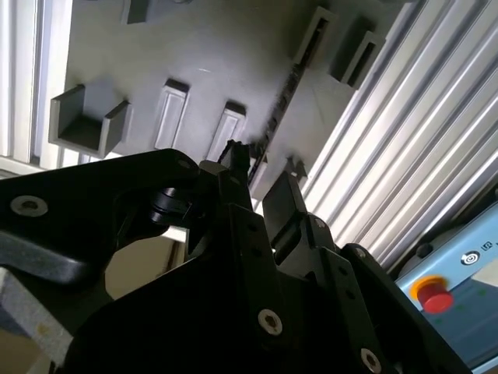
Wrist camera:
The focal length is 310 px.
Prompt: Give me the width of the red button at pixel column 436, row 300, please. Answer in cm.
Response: 3 cm

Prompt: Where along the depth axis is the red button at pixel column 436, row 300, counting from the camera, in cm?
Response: 29 cm

